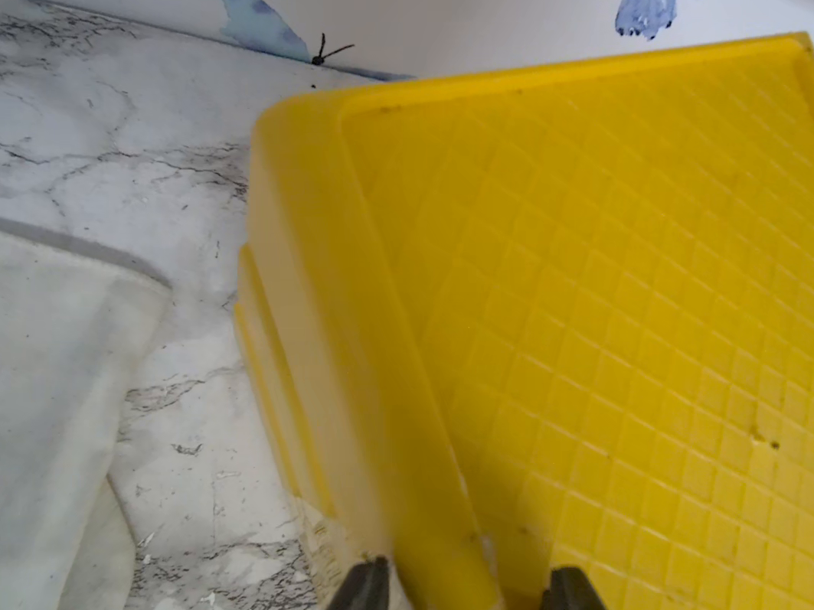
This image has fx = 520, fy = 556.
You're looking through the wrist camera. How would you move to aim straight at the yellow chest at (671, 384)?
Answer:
Right: 5.1 centimeters; up: 1.4 centimeters
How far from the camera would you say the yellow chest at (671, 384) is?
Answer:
~12.3 centimeters
